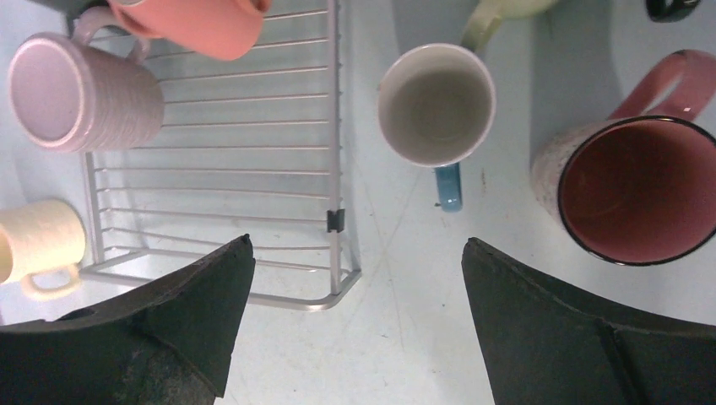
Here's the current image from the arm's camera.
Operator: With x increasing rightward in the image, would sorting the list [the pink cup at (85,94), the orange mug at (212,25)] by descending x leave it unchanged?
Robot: no
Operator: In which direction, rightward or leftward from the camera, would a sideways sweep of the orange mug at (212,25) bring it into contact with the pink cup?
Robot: leftward
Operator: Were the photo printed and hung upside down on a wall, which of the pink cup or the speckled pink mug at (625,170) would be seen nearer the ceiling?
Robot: the speckled pink mug
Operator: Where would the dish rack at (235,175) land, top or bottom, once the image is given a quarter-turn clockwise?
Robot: top
